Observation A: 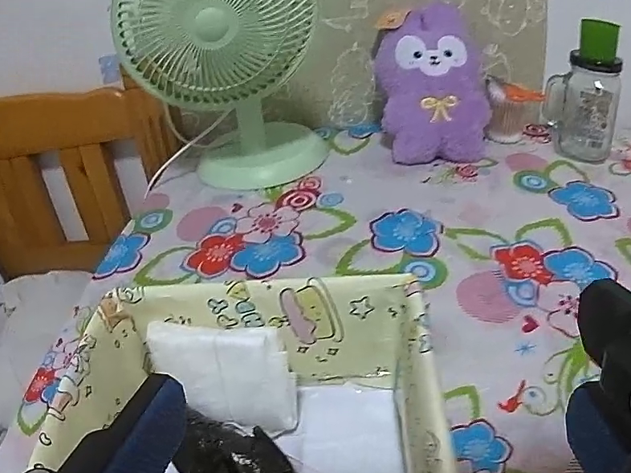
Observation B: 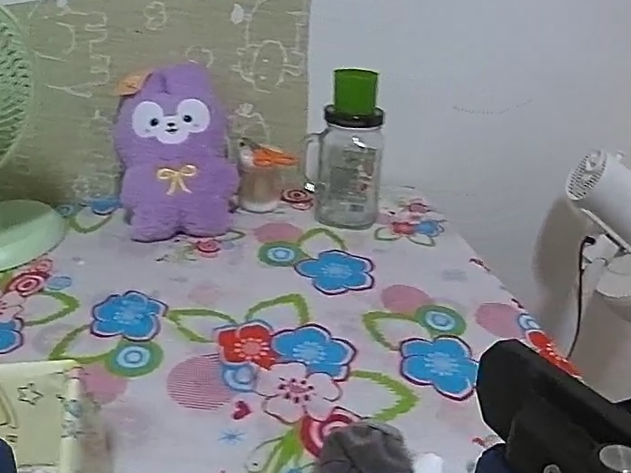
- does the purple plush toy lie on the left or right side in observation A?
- Right
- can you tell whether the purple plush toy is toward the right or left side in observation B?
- Left
